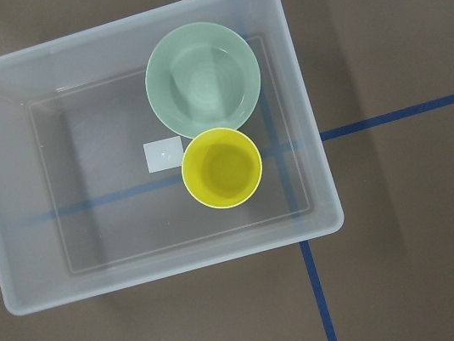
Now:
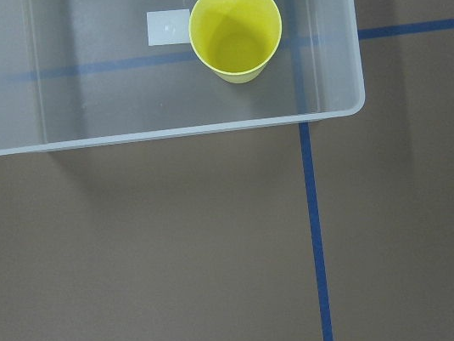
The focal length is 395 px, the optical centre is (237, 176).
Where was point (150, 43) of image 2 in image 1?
[151, 171]
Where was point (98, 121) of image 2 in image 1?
[116, 246]
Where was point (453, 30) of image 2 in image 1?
[417, 115]
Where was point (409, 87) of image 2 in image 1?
[386, 173]
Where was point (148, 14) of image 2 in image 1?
[145, 145]
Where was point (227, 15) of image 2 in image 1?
[214, 143]
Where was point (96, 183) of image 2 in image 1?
[122, 302]
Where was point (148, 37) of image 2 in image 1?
[147, 166]
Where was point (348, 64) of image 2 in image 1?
[325, 182]
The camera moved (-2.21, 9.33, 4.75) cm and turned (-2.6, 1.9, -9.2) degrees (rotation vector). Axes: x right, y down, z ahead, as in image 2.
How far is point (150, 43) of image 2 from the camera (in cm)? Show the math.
Same point in image 1: (151, 171)
Lens distortion: small
Corrected for the turn = (151, 171) rotated by (2.6, -1.9, 9.2) degrees = (140, 138)
Parallax in y = 138 - 43 = 95 px
Pixels from centre = 138 - 176 = -38 px
Depth = (focal length * move down - pixels from centre * move ahead) / parallax = (395 * 9.33 - (-38) * 4.75) / 95 = (3685.35 - (-180.5)) / 95 = 3865.85 / 95 = 40.7 cm
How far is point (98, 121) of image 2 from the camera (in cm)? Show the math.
Same point in image 1: (116, 246)
Lens distortion: small
Corrected for the turn = (116, 246) rotated by (2.6, -1.9, 9.2) degrees = (94, 207)
Parallax in y = 207 - 121 = 86 px
Pixels from centre = 207 - 176 = 31 px
Depth = (focal length * move down - pixels from centre * move ahead) / parallax = (395 * 9.33 - 31 * 4.75) / 86 = (3685.35 - 147.25) / 86 = 3538.1 / 86 = 41.1 cm
